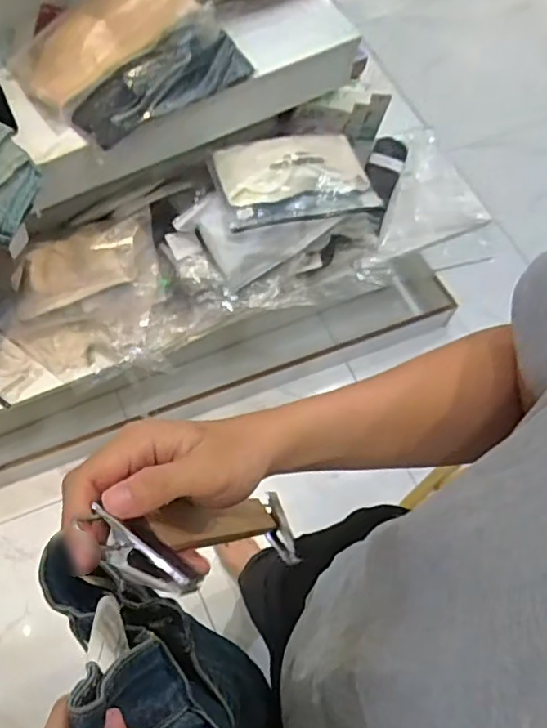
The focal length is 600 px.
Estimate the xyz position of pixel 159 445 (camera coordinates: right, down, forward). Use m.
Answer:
(-0.058, 0.042, 0.289)

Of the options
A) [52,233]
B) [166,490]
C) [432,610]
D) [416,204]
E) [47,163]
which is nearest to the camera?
[166,490]

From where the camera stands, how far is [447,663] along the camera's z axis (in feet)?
0.888

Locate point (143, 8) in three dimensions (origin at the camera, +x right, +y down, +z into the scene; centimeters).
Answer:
(-25.2, -61.7, 120.8)

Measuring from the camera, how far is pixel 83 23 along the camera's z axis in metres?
1.162

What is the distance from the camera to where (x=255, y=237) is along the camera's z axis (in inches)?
50.34

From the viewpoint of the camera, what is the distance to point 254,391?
62.55 inches

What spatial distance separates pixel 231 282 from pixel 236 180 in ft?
0.606

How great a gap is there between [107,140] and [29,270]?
0.976 feet

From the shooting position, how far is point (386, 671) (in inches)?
12.82

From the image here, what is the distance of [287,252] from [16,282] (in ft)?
1.850

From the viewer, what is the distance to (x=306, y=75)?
4.353ft

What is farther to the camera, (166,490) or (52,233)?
(52,233)

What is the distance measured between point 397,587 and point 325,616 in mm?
153

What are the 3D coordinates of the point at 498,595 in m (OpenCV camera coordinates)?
(0.089, 0.096, 0.249)

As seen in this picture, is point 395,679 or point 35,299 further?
point 35,299

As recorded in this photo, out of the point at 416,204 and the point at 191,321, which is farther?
the point at 416,204

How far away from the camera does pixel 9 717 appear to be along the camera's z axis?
110.5cm

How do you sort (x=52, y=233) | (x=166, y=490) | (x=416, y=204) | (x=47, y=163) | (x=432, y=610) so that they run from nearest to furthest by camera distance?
(x=166, y=490)
(x=432, y=610)
(x=47, y=163)
(x=52, y=233)
(x=416, y=204)

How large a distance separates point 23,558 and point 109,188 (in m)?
0.858

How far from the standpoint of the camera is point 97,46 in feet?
3.959

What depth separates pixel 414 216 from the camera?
4.801 ft

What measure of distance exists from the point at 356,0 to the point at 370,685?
7.896 feet
